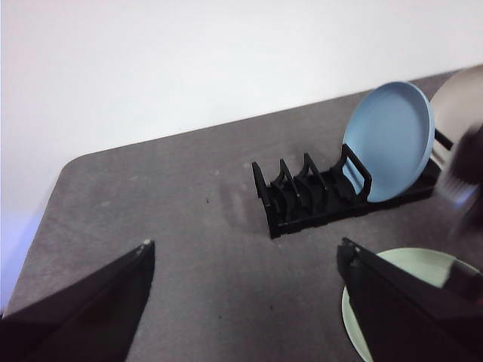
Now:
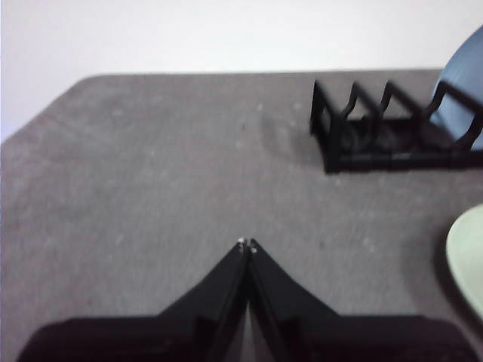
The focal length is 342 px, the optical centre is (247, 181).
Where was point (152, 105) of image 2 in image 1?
[131, 188]
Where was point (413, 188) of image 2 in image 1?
[330, 241]
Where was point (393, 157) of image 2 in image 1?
[314, 217]
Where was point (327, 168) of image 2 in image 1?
[271, 234]
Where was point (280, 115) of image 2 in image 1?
[234, 179]
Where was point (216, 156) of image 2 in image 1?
[191, 237]
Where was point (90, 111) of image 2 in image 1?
[83, 206]
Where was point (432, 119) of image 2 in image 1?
[343, 170]
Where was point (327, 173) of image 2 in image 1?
[271, 238]
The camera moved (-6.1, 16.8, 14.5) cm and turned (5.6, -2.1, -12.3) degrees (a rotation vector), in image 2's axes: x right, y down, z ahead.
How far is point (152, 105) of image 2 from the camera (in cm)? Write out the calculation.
In image 1: (131, 188)
Lens distortion: small
Without the rotation = (131, 188) rotated by (-5.6, 2.1, 12.3) degrees = (142, 198)
Disparity in y = 198 − 105 = 93 px
Pixels from centre = 198 − 181 = 17 px
Depth = (focal length × move down − pixels from centre × move ahead) ÷ disparity = (342 × 16.8 − 17 × 14.5) ÷ 93 = (5745.6 − 246.5) ÷ 93 = 5499.1 ÷ 93 = 59.1 cm
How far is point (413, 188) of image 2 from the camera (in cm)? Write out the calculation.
In image 1: (330, 241)
Lens distortion: small
Without the rotation = (330, 241) rotated by (-5.6, 2.1, 12.3) degrees = (327, 295)
Disparity in y = 295 − 188 = 107 px
Pixels from centre = 295 − 181 = 114 px
Depth = (focal length × move down − pixels from centre × move ahead) ÷ disparity = (342 × 16.8 − 114 × 14.5) ÷ 107 = (5745.6 − 1653) ÷ 107 = 4092.6 ÷ 107 = 38.2 cm
